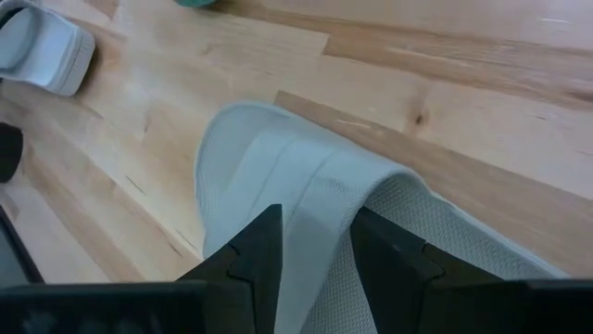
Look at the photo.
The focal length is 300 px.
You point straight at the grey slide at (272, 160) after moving 0.8 inches to the left and 0.2 inches up.
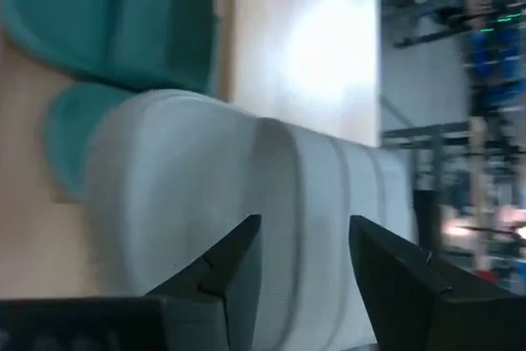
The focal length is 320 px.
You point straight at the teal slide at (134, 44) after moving 4.5 inches to the left and 2.5 inches up.
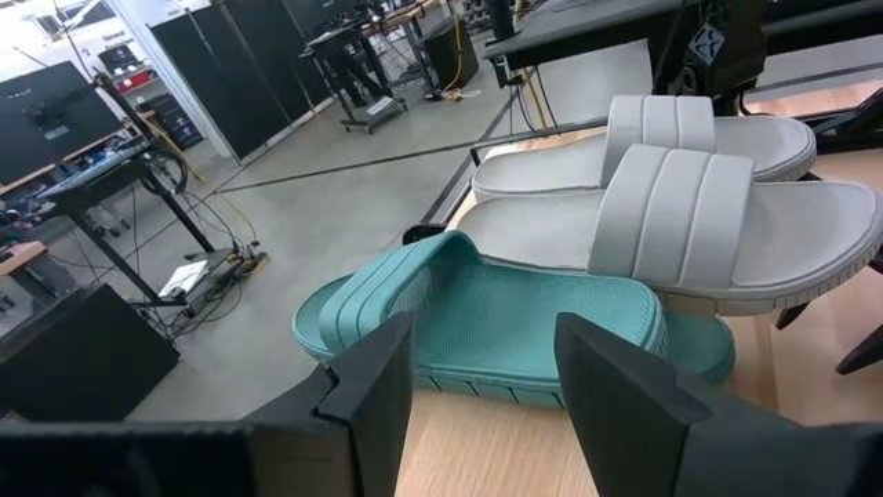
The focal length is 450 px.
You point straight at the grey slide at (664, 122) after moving 5.8 inches to the right and 1.4 inches up.
